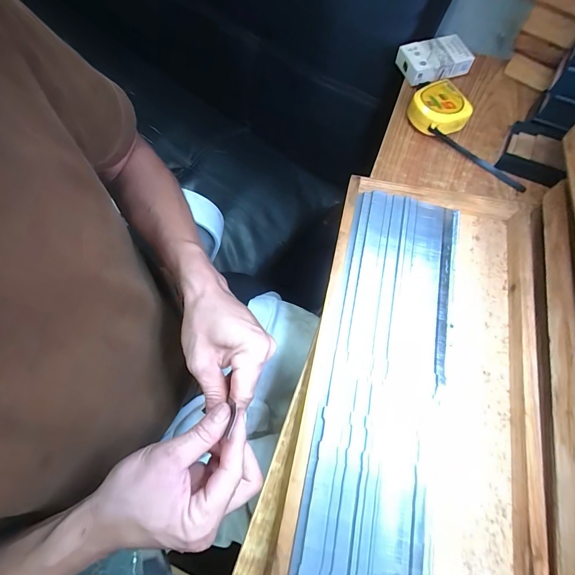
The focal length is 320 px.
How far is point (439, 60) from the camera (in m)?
0.451
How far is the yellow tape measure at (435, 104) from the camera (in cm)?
41.7
